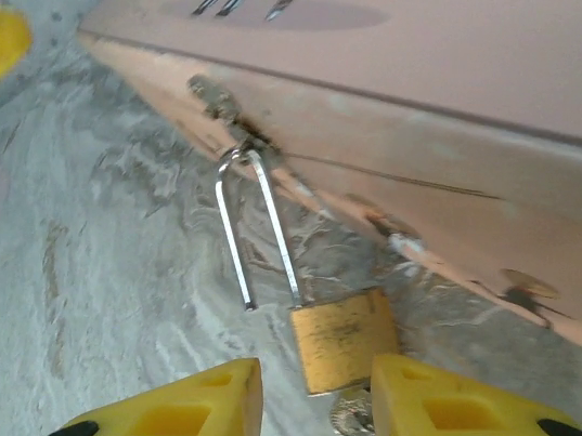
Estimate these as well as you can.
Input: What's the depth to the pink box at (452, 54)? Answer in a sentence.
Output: Looking through the camera, the pink box at (452, 54) is about 0.067 meters away.
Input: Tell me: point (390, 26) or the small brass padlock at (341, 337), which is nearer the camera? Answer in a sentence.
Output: Checking point (390, 26) against the small brass padlock at (341, 337), the one with less depth is point (390, 26).
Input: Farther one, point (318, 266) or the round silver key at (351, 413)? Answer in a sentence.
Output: Of the pair point (318, 266) and the round silver key at (351, 413), the one farther out is point (318, 266).
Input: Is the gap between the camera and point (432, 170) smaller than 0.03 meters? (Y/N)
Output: N.
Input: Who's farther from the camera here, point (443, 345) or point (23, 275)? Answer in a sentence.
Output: Depth comparison of point (443, 345) and point (23, 275): the farther is point (23, 275).
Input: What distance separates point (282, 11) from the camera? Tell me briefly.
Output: From the lens, point (282, 11) is about 0.105 meters away.
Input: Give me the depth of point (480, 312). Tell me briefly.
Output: Measured from the camera, point (480, 312) is 0.127 meters away.
